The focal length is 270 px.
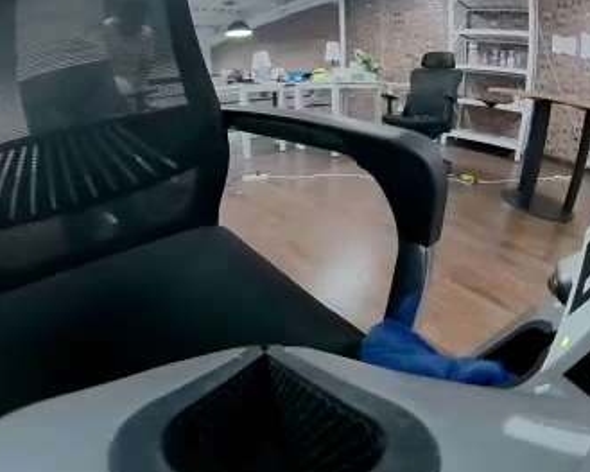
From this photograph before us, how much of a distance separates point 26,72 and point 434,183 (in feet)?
1.681

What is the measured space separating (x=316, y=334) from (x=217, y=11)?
239.51 inches

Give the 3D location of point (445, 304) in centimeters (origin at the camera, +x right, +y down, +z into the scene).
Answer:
(55.1, 24.9, 93.1)

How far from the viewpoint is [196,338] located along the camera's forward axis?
11.36 inches

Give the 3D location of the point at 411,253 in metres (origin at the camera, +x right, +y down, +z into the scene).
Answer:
(0.097, 0.015, 0.221)

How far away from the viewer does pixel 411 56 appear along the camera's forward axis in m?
3.759

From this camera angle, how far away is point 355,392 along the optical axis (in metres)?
0.077

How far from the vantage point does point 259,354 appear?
4.02 inches

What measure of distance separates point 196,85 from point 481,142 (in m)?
3.807

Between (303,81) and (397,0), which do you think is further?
(397,0)

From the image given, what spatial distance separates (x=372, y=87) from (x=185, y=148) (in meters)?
3.058

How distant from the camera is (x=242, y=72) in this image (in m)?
2.769

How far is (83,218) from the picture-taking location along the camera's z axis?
340mm

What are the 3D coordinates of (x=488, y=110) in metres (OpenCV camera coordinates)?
(2.588, -1.601, 3.028)

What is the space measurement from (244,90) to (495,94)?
325.0 centimetres

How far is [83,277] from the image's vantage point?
0.351 meters

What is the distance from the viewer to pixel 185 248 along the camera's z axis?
430 mm

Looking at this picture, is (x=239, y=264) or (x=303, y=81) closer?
(x=239, y=264)

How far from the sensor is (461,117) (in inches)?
131.10

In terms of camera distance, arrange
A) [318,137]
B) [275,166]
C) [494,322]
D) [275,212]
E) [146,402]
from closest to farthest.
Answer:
[146,402] → [318,137] → [494,322] → [275,212] → [275,166]

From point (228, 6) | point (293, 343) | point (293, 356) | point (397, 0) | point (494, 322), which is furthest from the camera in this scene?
point (228, 6)

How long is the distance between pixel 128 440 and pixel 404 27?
206.55 inches

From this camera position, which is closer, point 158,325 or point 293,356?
point 293,356
